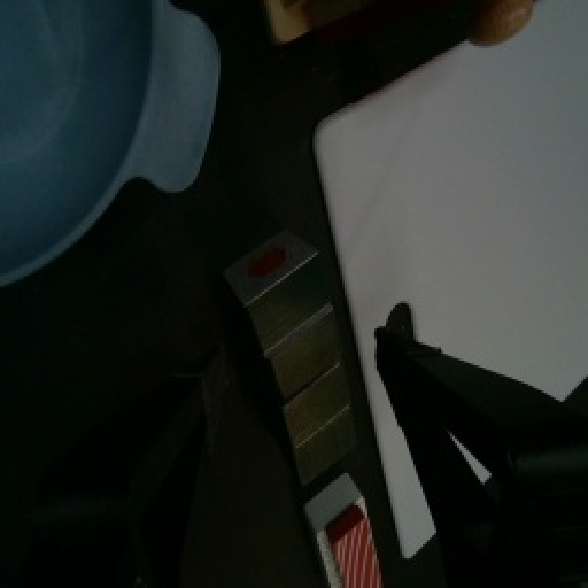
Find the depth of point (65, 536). 69 mm
